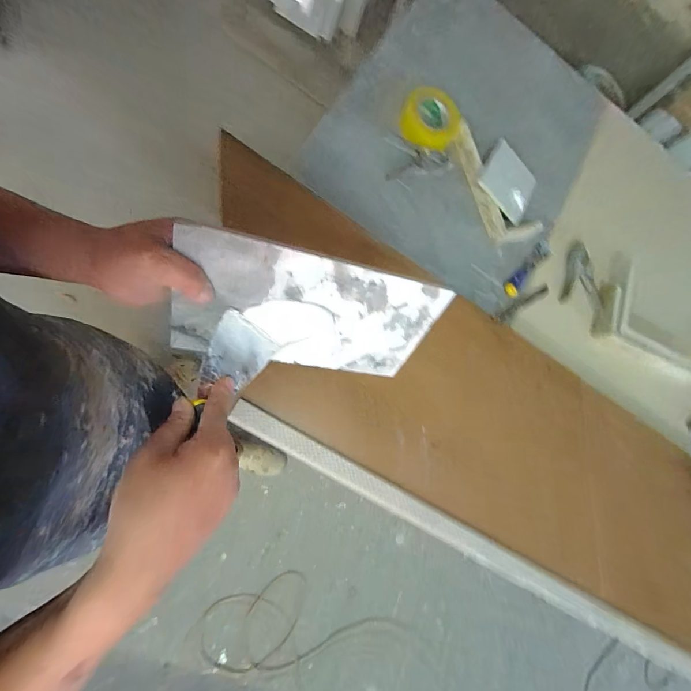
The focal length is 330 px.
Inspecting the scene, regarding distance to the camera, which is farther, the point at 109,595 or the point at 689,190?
the point at 689,190

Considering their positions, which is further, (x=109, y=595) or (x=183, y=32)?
(x=183, y=32)

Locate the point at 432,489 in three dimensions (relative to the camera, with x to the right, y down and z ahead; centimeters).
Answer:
(16.8, 27.9, 63.5)

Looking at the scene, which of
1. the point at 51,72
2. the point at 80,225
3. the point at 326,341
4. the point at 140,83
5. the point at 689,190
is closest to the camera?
the point at 80,225

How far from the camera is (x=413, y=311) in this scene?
36.6cm

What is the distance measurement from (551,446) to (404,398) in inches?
13.86

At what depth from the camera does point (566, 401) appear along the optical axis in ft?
2.361

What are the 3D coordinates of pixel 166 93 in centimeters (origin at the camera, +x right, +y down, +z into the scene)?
(-93.5, -131.9, 172.1)

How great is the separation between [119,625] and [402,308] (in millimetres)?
343

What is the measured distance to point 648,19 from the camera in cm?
126.0

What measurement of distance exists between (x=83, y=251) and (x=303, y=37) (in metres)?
1.928

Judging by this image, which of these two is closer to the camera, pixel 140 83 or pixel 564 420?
pixel 564 420

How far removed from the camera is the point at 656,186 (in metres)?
1.074

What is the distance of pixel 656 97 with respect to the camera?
1496 millimetres

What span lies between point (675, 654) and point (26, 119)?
2769mm

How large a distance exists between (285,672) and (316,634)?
0.155 metres

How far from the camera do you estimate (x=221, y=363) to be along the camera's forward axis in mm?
327

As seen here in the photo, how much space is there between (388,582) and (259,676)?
57.1 centimetres

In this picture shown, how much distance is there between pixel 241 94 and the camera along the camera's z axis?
5.481ft

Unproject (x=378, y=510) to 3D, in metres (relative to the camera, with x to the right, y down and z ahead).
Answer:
(0.141, 0.704, 1.400)

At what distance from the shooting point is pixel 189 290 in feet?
0.942

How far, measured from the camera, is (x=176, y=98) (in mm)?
1735

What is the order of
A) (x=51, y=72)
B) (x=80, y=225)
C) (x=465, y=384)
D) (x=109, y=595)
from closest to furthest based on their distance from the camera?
(x=109, y=595) < (x=80, y=225) < (x=465, y=384) < (x=51, y=72)
